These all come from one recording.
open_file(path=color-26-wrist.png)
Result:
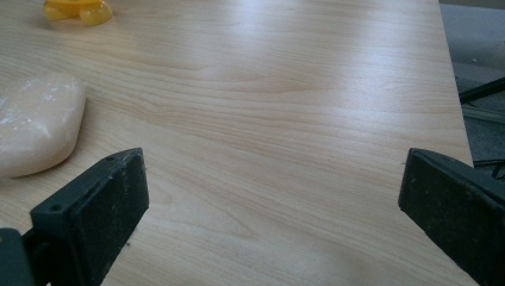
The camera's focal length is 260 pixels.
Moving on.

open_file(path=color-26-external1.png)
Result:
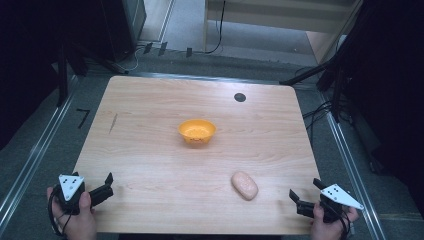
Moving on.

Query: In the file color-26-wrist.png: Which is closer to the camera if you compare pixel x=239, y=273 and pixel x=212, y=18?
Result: pixel x=239, y=273
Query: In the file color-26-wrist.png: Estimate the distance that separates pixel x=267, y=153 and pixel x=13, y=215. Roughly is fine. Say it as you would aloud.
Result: fourteen centimetres
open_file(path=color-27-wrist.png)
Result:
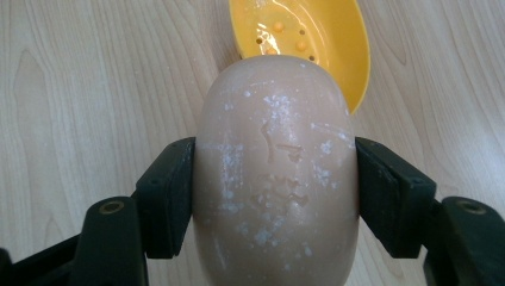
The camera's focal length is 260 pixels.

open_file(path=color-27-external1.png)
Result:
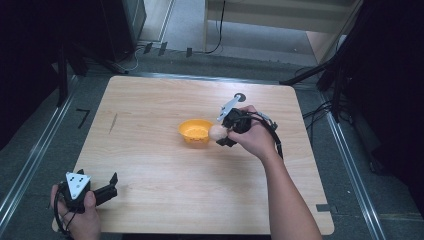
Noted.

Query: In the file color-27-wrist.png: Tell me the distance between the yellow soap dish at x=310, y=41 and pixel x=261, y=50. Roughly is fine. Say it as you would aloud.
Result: four centimetres
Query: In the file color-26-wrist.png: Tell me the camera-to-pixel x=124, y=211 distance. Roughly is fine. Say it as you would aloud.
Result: seven centimetres
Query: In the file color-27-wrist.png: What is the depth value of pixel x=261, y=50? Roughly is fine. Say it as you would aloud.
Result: nineteen centimetres
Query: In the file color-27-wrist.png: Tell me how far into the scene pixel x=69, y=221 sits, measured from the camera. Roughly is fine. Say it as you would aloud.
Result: eighteen centimetres
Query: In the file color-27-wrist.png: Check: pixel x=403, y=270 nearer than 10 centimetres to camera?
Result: no
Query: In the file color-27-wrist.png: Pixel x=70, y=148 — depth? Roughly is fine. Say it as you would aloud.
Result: eighteen centimetres
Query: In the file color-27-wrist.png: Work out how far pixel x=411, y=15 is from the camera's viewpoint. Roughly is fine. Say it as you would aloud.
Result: twenty-two centimetres
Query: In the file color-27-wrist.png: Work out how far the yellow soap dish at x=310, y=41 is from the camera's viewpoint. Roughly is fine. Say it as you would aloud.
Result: eighteen centimetres
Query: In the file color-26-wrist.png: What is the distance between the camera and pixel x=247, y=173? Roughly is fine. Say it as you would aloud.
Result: fifteen centimetres
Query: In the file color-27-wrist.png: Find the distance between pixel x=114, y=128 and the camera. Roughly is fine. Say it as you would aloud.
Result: nineteen centimetres
